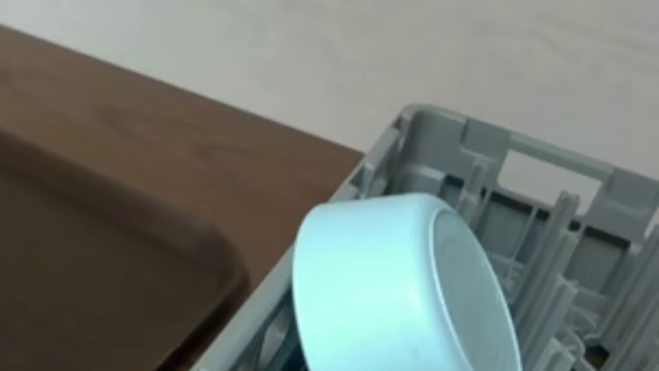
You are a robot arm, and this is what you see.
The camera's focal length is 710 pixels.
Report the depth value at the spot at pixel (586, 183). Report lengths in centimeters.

~52.6 cm

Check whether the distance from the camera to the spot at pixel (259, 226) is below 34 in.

yes

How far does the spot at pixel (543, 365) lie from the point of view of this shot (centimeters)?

~29.3 cm

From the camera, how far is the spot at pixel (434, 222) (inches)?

~11.2 in

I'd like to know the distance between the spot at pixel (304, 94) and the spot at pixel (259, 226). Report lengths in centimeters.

~19.1 cm

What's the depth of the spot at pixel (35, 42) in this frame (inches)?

~26.9 in

